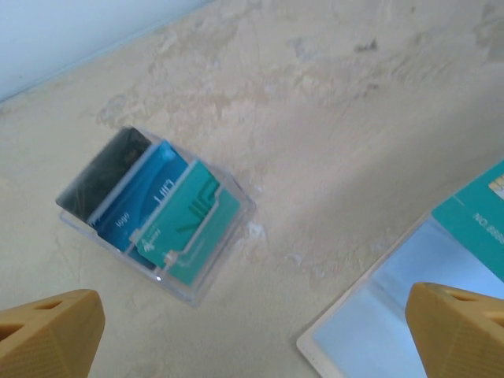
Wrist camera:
(1) Should the hand be moved left or right to match up with the held teal card seen at (x=476, y=208)?
Solution: Right.
(2) How far to the left or right of where the gripper is pointing is the card holder seen at (x=159, y=214), in millimetres? A rough figure will do.
Solution: Best guess: 72 millimetres left.
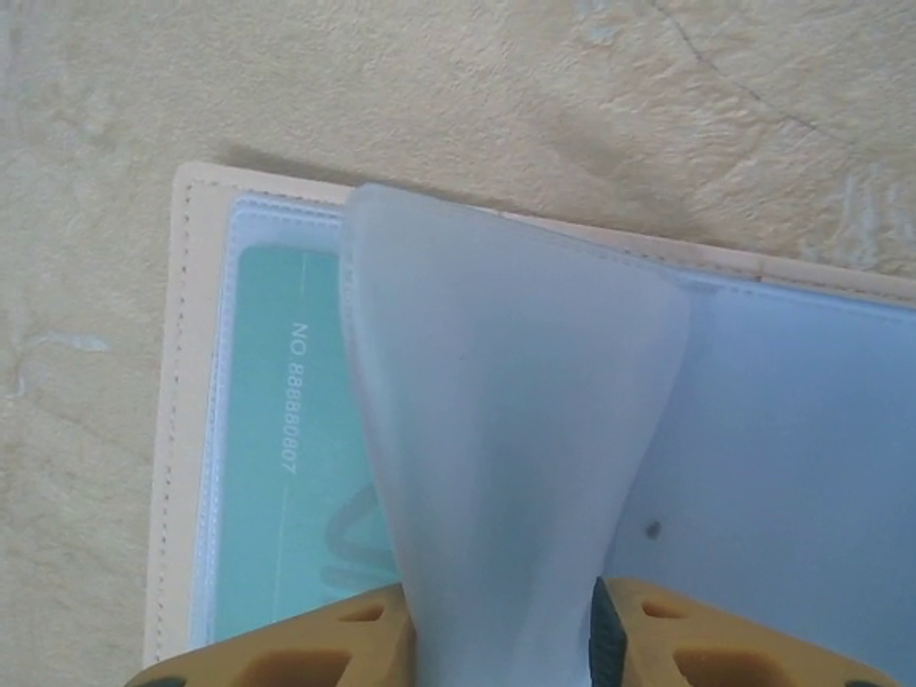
(3) Should the hand be moved left or right to match up with the holder seen at (x=899, y=482)?
Solution: Right.
(4) How far to the left or right of where the gripper is pointing is the teal card seen at (x=273, y=482), in millimetres? A rough figure will do.
Solution: Best guess: 46 millimetres left.
